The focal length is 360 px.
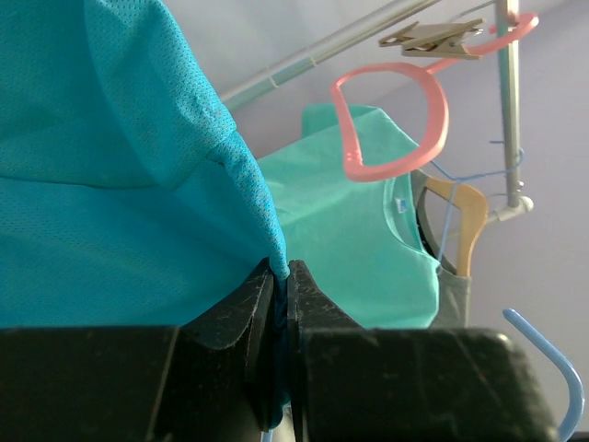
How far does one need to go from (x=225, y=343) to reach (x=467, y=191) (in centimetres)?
63.8

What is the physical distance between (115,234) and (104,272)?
1.7 centimetres

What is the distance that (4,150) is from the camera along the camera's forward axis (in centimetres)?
15.0

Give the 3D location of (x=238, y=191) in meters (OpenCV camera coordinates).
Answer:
(-0.020, -0.012, 0.125)

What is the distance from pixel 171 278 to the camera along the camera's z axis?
0.16 meters

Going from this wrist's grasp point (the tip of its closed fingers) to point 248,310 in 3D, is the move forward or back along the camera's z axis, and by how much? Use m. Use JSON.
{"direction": "back", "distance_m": 0.059}

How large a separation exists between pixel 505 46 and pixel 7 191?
463 mm

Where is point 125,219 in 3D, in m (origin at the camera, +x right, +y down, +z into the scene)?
(-0.077, -0.003, 0.160)

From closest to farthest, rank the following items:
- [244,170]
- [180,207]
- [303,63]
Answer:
[244,170], [180,207], [303,63]

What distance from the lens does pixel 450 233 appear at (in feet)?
2.11

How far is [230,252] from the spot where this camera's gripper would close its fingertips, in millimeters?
25

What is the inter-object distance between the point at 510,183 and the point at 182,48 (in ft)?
2.04

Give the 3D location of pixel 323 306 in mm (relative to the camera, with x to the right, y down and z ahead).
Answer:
(7, 20, 93)

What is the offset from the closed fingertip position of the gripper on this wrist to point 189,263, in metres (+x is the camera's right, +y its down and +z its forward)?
(-0.044, 0.001, 0.015)

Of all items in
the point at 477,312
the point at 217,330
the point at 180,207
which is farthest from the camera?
the point at 477,312

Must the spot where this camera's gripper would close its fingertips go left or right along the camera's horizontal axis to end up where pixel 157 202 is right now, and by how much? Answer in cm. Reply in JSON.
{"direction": "left", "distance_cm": 5.5}

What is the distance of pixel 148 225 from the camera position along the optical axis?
0.16 metres

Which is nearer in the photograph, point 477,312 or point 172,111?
point 172,111

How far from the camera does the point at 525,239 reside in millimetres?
718

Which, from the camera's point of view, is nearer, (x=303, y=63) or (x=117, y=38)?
(x=117, y=38)

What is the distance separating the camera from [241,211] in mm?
133

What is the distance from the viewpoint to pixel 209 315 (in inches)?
3.42

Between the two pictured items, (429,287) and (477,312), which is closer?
(429,287)

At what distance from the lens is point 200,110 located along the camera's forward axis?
0.12 meters

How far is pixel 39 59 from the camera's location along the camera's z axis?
0.14 m

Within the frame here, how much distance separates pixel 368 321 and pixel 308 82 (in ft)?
1.83

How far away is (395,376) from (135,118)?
137mm
